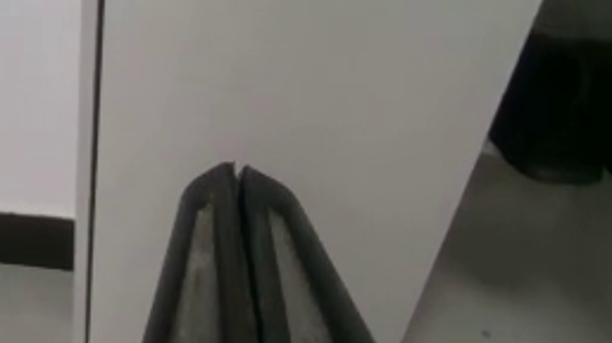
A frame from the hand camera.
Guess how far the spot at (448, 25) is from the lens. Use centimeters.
It's roughly 45.9 centimeters from the lens.
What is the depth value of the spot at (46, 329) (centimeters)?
Somewhere near 78.9 centimeters.
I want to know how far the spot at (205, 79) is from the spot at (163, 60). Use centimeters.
About 2.8 centimeters, straight-line.
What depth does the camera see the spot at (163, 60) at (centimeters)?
44.3 centimeters from the camera.
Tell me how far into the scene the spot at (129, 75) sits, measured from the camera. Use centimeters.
Around 44.4 centimeters.
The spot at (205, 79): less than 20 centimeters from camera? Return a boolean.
False
